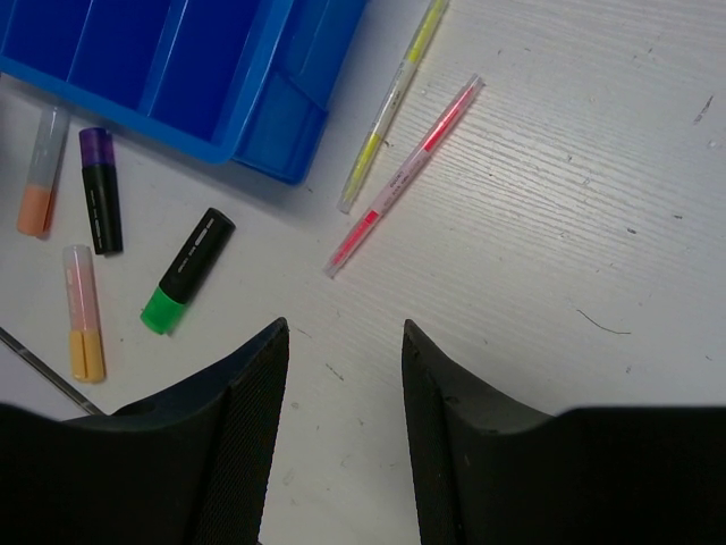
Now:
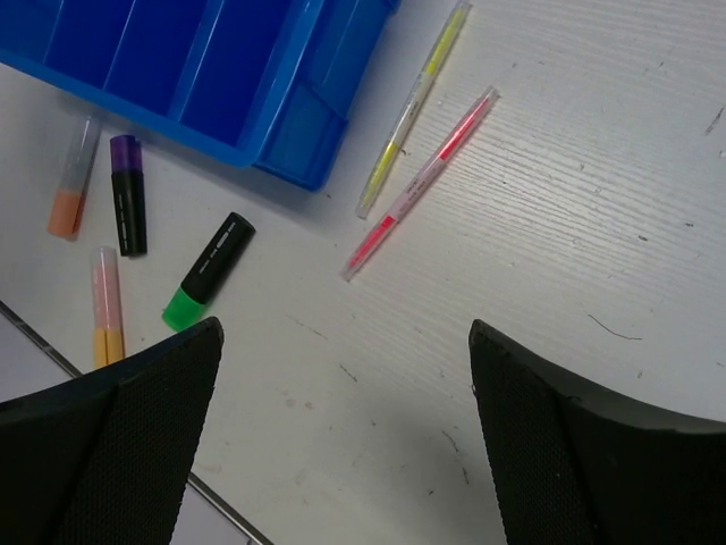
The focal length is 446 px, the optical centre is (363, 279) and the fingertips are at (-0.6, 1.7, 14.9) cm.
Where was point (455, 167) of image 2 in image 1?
[440, 159]
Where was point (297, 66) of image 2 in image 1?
[272, 56]
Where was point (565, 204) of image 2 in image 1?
[553, 197]
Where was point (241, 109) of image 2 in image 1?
[216, 100]
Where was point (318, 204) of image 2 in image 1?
[299, 199]
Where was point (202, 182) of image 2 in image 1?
[178, 176]
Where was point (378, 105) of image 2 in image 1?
[359, 94]
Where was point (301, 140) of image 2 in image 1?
[279, 133]
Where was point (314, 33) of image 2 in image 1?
[290, 19]
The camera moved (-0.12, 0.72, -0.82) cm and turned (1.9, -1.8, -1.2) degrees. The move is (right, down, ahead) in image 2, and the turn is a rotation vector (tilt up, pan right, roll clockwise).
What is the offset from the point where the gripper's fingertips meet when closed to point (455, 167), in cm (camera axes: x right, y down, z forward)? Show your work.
Match in image 1: (440, 159)
Lens distortion: small
Corrected for the turn = (440, 159) rotated by (-1.9, 1.8, 1.2) degrees = (456, 176)
Disparity in y = 176 − 167 = 9 px, too small to triangulate
Depth by eye ≈ 28.2 cm
Right of the camera = (x − centre x) × depth ÷ focal length = (455 − 363) × 28.2 ÷ 446 = 5.8 cm
Down from the camera = (y − centre y) × depth ÷ focal length = (167 − 279) × 28.2 ÷ 446 = -7.1 cm
Offset = (right, down, depth) − fingertips = (5.8, -7.1, 28.2) − (-0.6, 1.7, 14.9) = (6.4, -8.8, 13.3) cm
Is that point where the fingertips would close? no
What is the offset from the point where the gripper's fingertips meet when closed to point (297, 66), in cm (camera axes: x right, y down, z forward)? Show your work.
Match in image 1: (272, 56)
Lens distortion: small
Corrected for the turn = (272, 56) rotated by (-1.9, 1.8, 1.2) degrees = (292, 74)
Disparity in y = 74 − 66 = 8 px, too small to triangulate
Depth by eye ≈ 23.3 cm
Right of the camera = (x − centre x) × depth ÷ focal length = (297 − 363) × 23.3 ÷ 446 = -3.4 cm
Down from the camera = (y − centre y) × depth ÷ focal length = (66 − 279) × 23.3 ÷ 446 = -11.1 cm
Offset = (right, down, depth) − fingertips = (-3.4, -11.1, 23.3) − (-0.6, 1.7, 14.9) = (-2.8, -12.8, 8.4) cm
Is that point where the fingertips would close? no
